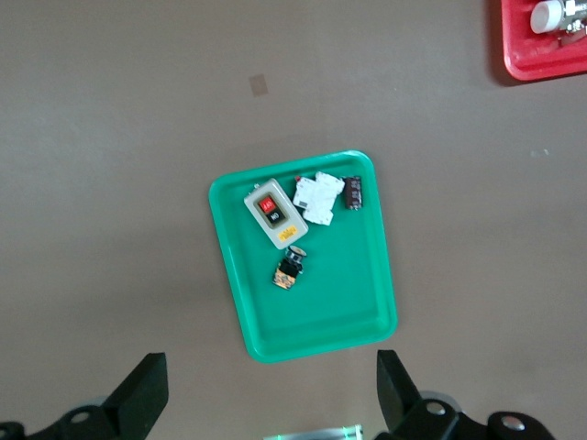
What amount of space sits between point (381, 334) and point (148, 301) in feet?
1.34

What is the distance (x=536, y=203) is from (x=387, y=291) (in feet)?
0.98

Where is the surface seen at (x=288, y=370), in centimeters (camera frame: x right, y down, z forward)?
(-1.5, 27.0, 65.2)

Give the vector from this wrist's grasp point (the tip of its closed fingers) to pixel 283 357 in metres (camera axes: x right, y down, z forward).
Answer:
(-0.011, 0.171, 0.454)

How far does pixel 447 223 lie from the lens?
0.61m

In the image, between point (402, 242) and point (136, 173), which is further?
point (402, 242)

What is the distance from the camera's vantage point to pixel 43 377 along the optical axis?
2.076 feet

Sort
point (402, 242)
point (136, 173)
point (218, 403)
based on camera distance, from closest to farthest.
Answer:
point (136, 173)
point (402, 242)
point (218, 403)

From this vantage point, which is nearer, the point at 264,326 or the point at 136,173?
the point at 136,173

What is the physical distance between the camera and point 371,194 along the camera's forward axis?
1.871 feet

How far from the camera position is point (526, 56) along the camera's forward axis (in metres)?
0.56

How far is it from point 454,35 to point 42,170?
0.68 m

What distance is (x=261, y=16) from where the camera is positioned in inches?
20.85

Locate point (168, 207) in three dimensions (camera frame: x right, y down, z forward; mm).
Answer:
(-210, -27, 581)

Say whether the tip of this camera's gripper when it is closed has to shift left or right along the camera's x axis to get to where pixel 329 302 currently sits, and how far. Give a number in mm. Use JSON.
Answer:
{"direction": "right", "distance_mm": 69}

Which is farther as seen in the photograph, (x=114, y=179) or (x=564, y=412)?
(x=564, y=412)

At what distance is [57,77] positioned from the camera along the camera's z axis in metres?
0.53

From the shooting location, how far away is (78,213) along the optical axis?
0.58 meters

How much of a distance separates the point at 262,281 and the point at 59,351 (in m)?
0.38

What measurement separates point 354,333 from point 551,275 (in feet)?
1.23

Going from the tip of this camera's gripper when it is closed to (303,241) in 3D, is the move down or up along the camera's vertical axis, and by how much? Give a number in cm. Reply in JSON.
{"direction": "up", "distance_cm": 3.3}

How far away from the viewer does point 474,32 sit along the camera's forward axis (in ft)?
1.80

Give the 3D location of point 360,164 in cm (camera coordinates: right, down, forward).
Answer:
(10.2, -9.4, 56.2)

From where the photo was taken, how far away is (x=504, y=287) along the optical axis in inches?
25.14

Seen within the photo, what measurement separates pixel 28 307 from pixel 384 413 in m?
0.69

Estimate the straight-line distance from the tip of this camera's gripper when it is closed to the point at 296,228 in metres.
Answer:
0.39

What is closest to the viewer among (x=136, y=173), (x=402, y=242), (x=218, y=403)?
(x=136, y=173)
